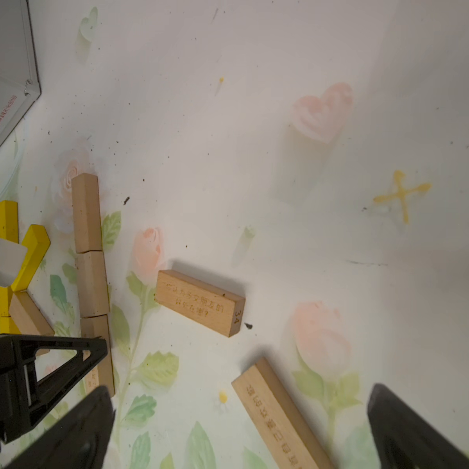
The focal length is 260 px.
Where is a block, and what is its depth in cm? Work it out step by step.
Location: (296, 450)
Opposite edges: (261, 436), (299, 412)
Size in the image = sqrt((299 - 261)^2 + (436 - 412)^2) = 45 px
Real size: about 2.8 cm
Distance = focal length * real size / size in the image = 260 * 2.8 / 45 = 16.2 cm
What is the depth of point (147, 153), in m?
0.24
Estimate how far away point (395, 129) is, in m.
0.15
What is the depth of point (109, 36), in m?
0.28
